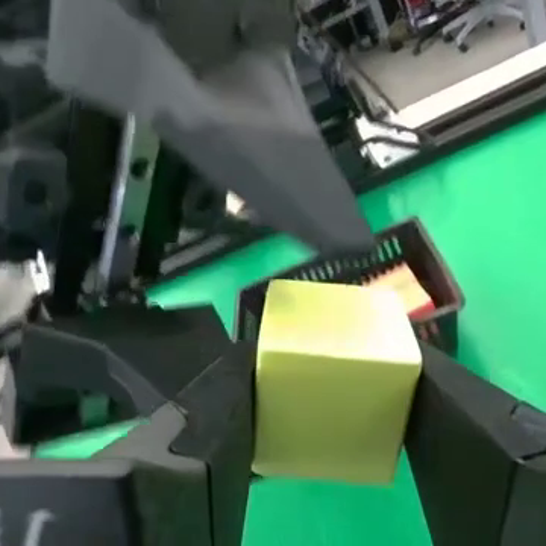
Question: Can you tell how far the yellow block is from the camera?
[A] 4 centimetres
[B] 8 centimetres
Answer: B

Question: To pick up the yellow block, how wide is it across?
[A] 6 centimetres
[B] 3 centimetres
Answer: B

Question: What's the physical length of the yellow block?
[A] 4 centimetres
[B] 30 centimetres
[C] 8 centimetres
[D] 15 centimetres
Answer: A

